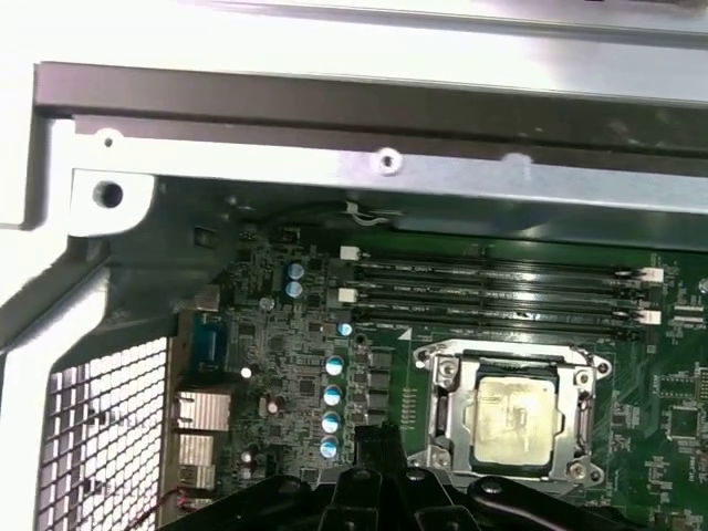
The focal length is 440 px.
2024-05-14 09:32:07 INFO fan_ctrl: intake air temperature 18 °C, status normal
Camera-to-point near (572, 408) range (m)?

0.219 meters

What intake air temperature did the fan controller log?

The logged intake air temperature was 18 °C.

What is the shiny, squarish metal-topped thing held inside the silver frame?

It is a computer processor seated in its socket.

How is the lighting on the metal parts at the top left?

Very bright and overexposed

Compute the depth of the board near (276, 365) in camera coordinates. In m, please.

0.225 meters

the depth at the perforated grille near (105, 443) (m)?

0.144 meters

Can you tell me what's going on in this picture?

A black gripper is positioned over a green computer motherboard inside a metal case, with a processor socket and memory slots in view.

